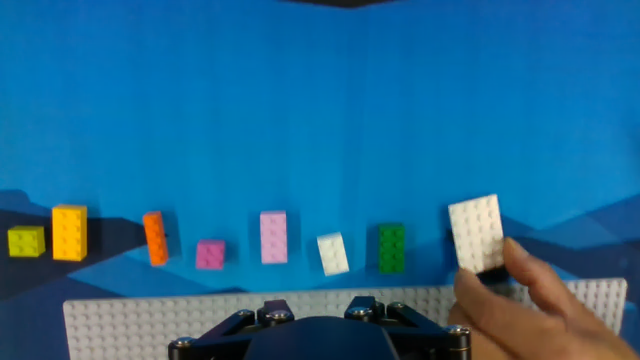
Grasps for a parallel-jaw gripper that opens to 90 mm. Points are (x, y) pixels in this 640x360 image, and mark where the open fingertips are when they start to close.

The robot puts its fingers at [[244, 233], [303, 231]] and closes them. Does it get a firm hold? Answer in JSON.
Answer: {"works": true}

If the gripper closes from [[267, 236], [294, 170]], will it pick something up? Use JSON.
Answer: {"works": false, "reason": "finger_hits_object"}

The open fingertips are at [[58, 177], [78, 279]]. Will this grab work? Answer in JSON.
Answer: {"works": true}

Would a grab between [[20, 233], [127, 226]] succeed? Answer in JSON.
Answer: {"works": false, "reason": "blocked"}

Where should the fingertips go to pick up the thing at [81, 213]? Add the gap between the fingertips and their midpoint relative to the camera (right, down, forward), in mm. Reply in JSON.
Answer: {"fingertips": [[31, 194], [114, 263]], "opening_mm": 64, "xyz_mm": [-154, 27, 279]}

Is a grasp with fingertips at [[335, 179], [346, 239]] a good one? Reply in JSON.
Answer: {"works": false, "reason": "finger_hits_object"}

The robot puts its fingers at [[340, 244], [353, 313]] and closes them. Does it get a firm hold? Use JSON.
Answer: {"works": false, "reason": "finger_hits_object"}

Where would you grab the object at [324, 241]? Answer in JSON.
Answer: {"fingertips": [[303, 256], [359, 243]]}

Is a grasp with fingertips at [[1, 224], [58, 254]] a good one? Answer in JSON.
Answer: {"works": false, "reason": "blocked"}

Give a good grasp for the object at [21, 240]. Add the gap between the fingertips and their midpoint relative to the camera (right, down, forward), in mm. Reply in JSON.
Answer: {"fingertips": [[28, 271], [29, 204]], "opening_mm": 43, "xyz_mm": [-181, 32, 278]}

